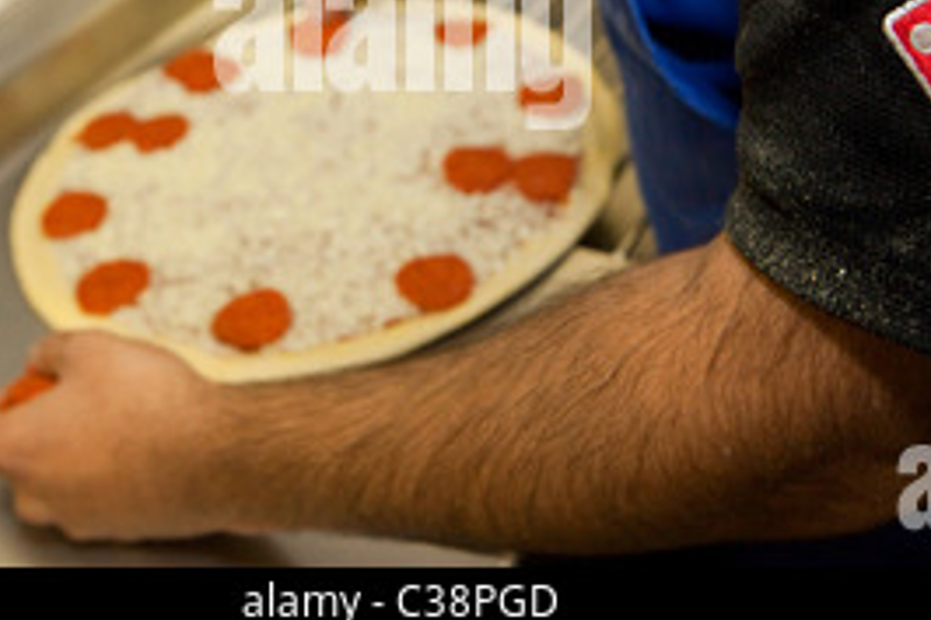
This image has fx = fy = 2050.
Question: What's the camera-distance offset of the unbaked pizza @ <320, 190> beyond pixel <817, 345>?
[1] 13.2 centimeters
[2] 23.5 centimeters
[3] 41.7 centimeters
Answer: 3

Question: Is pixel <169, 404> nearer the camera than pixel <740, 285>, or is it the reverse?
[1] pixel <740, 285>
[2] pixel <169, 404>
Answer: 1

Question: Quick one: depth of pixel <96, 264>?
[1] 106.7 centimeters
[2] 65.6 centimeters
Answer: 1

